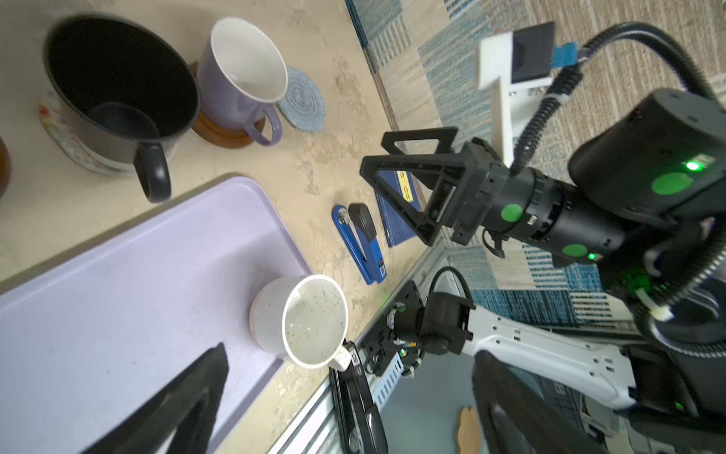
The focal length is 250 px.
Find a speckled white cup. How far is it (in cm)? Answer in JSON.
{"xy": [308, 301], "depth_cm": 32.8}
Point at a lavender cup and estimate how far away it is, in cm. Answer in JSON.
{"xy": [240, 70], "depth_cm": 33.2}
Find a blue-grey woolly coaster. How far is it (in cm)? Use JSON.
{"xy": [301, 106], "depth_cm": 42.8}
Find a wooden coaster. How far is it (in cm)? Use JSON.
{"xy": [225, 137], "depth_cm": 32.2}
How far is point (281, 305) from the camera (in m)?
0.253
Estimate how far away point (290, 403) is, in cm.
33.1
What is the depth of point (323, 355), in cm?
27.6
